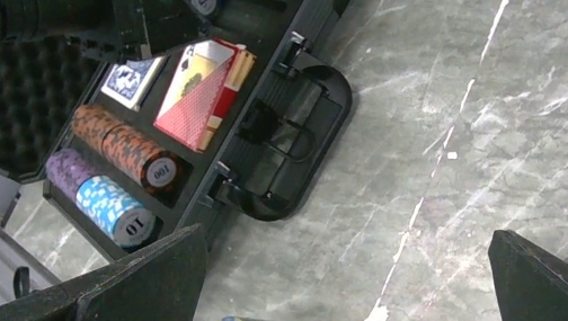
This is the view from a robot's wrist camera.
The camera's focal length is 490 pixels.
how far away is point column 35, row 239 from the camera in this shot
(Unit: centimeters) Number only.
61.5

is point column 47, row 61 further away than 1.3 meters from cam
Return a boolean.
False

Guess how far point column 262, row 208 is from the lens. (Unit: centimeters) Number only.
40.1

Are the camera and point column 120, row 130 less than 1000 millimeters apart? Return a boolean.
True

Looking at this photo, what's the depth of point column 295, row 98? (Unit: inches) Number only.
16.3

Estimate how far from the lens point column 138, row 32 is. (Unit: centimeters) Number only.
33.1

